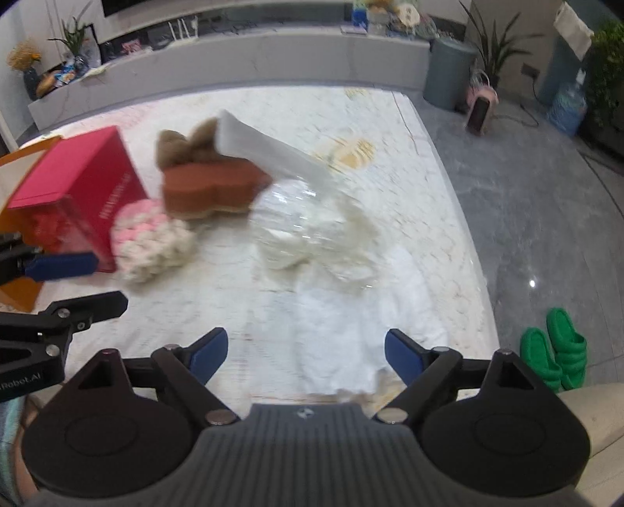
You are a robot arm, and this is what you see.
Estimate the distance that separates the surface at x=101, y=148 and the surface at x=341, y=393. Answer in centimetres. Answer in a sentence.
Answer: The direct distance between the surface at x=101, y=148 and the surface at x=341, y=393 works out to 31.4 cm.
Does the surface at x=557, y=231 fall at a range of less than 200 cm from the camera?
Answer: yes
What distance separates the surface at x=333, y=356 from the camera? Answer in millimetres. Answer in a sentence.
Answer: Looking through the camera, the surface at x=333, y=356 is about 210 mm away.
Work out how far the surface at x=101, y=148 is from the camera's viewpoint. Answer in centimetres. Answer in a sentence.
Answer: Along the camera's viewing axis, the surface at x=101, y=148 is 22.2 cm out.
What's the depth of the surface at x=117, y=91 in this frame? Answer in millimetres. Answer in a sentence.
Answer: The surface at x=117, y=91 is at a depth of 1451 mm.
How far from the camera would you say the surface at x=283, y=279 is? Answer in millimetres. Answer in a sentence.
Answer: The surface at x=283, y=279 lies at roughly 260 mm from the camera.
